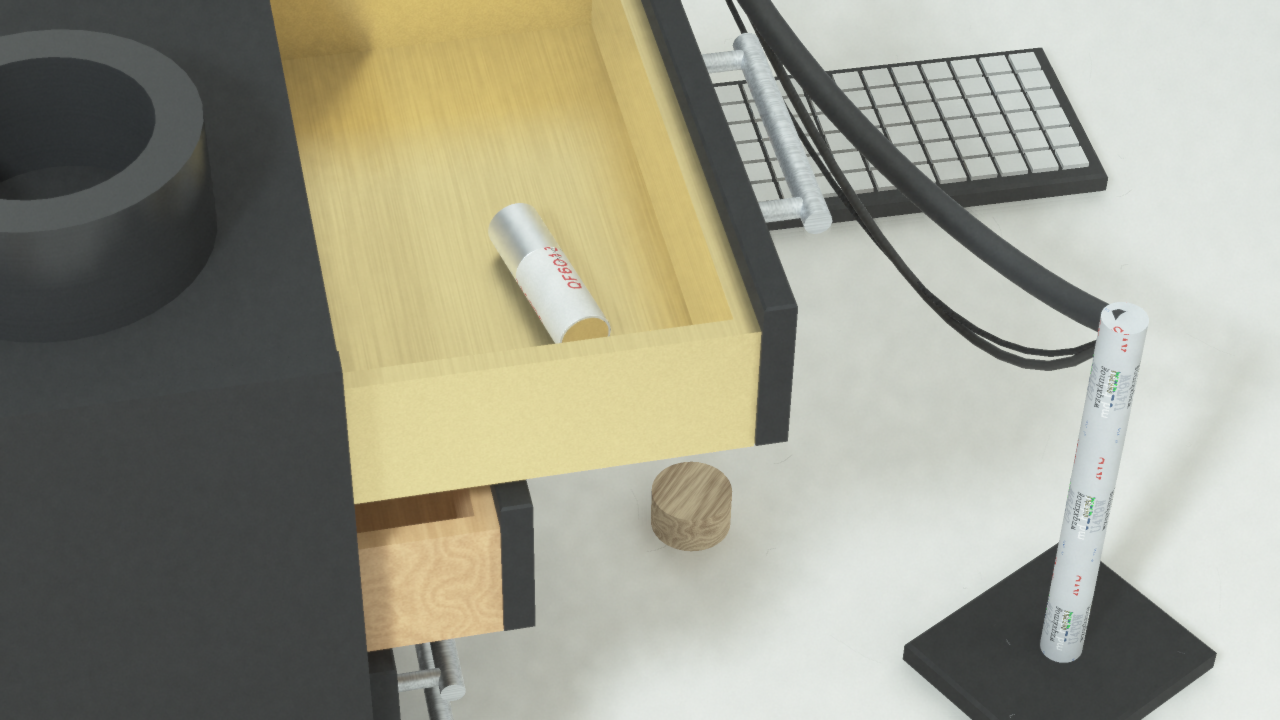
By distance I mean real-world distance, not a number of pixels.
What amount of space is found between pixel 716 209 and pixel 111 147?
8.55 inches

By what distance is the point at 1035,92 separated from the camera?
5.289 ft

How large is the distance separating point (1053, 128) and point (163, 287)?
0.83m

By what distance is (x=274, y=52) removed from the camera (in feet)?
3.21

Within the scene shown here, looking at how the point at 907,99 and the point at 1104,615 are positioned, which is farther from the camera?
the point at 907,99

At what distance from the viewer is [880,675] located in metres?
1.30

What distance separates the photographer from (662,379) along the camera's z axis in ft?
3.00

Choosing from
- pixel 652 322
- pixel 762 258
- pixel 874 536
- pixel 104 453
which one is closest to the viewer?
pixel 104 453

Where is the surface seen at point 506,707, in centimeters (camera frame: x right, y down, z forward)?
(-6.5, 17.0, 128.0)

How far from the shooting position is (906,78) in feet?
5.32

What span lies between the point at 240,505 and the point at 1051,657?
531 mm

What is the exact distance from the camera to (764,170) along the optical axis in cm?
155.4

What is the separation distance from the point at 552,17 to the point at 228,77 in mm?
193

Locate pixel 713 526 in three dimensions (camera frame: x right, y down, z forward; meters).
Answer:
(0.038, 0.086, 1.347)

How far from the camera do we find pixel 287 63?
110.1 centimetres

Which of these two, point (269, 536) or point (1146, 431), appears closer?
point (269, 536)

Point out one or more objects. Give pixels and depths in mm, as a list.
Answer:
- cylinder (691, 506): 1346 mm

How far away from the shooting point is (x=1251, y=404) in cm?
144.0
